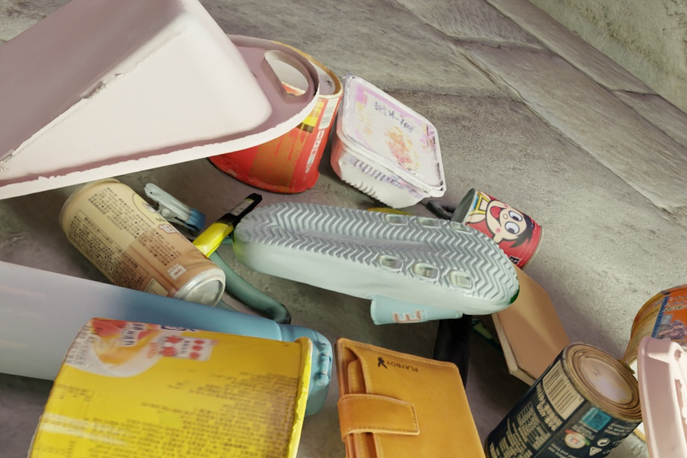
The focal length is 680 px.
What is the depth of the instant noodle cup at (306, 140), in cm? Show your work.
Opposite edges: (313, 57), (254, 187)
Physical size parallel to the image plane ≈ 14.8 cm
Size in pixels = √((313 - 254)² + (187 - 57)²) = 143 px
Depth = focal length · physical size / size in pixels = 680 · 14.8 / 143 = 70.4 cm
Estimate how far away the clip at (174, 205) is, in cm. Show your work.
Opposite edges: (144, 191), (204, 228)
Physical size parallel to the image plane ≈ 5.7 cm
Size in pixels = √((204 - 144)² + (228 - 191)²) = 70 px
Depth = focal length · physical size / size in pixels = 680 · 5.7 / 70 = 55.4 cm
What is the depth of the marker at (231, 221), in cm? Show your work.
Opposite edges: (199, 251), (257, 193)
Physical size parallel to the image plane ≈ 6.9 cm
Size in pixels = √((257 - 199)² + (251 - 193)²) = 82 px
Depth = focal length · physical size / size in pixels = 680 · 6.9 / 82 = 57.2 cm
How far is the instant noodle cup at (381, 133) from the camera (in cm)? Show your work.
Opposite edges: (346, 75), (442, 196)
Physical size parallel to the image plane ≈ 17.7 cm
Size in pixels = √((442 - 346)² + (196 - 75)²) = 154 px
Depth = focal length · physical size / size in pixels = 680 · 17.7 / 154 = 78.2 cm
